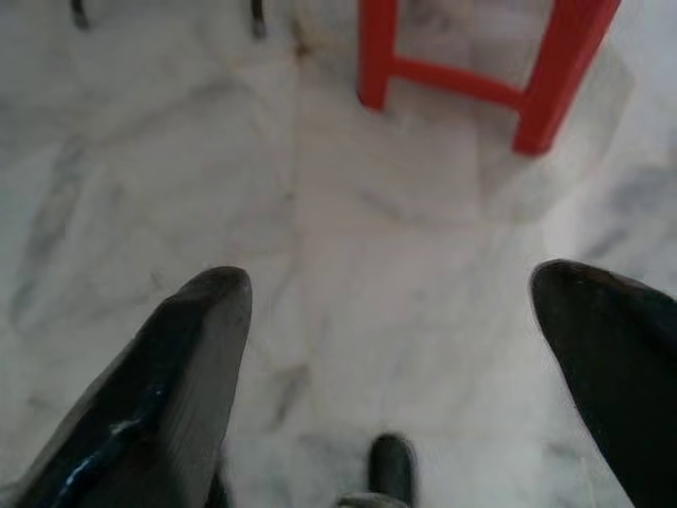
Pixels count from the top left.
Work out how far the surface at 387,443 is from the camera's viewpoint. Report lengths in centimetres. 64.5
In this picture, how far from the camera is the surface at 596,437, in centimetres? 8.0
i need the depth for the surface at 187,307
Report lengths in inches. 2.9
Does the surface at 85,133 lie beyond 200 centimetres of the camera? No
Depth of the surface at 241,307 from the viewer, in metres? 0.095
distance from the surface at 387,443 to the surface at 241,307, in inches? 24.6
